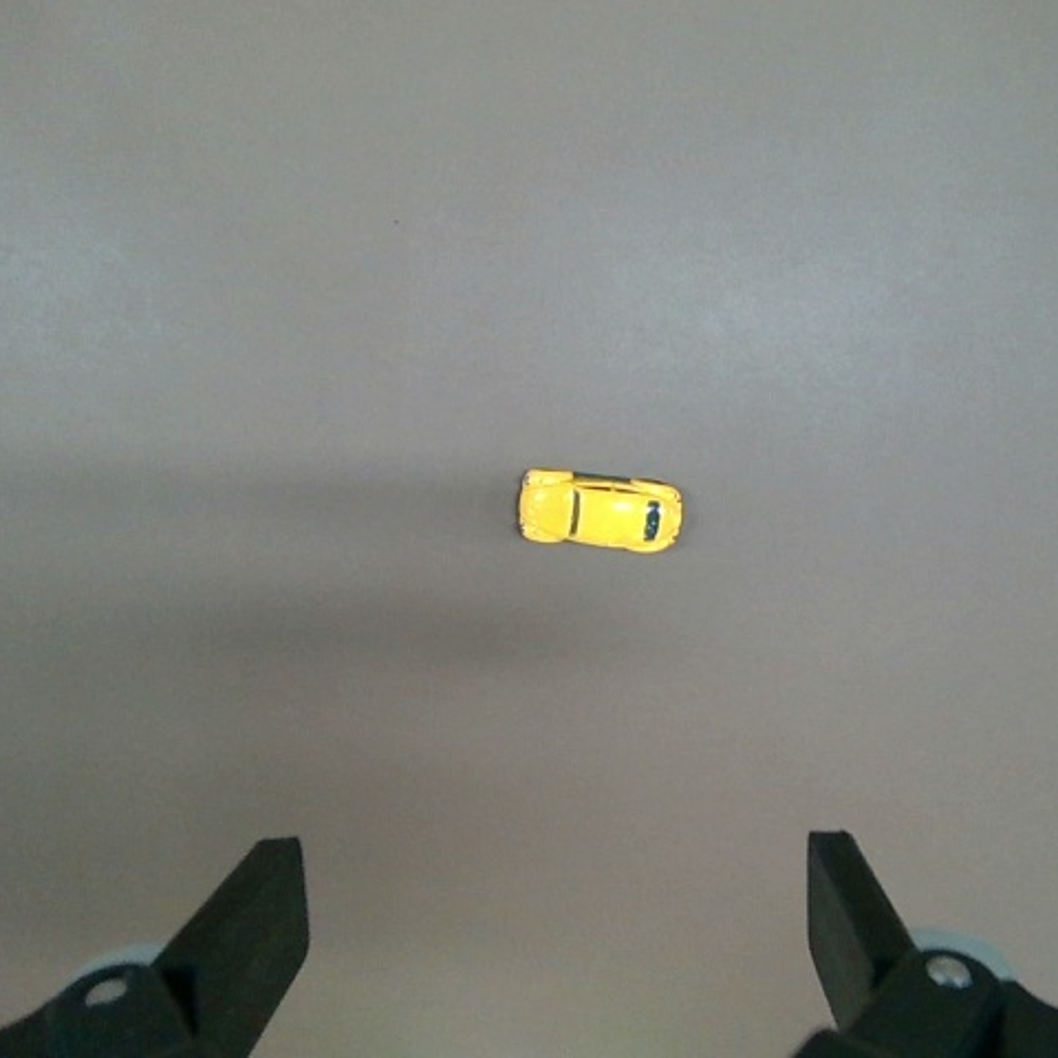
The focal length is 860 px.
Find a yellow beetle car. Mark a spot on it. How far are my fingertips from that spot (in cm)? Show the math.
Where the fingertips would meet: at (559, 843), depth ≈ 16.4 cm
Yellow beetle car: at (563, 505), depth ≈ 55.3 cm
Ahead = object depth - fingertip depth = 55.3 - 16.4 = 38.9 cm
Right of the fingertips ≈ -2.3 cm
Down from the fingertips ≈ -7.7 cm
Straight-line distance = √(ahead² + right² + down²) = √(38.9² + (-2.3)² + (-7.7)²) = 39.7 cm
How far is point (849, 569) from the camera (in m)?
0.590
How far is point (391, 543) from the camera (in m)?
0.584
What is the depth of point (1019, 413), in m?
0.573
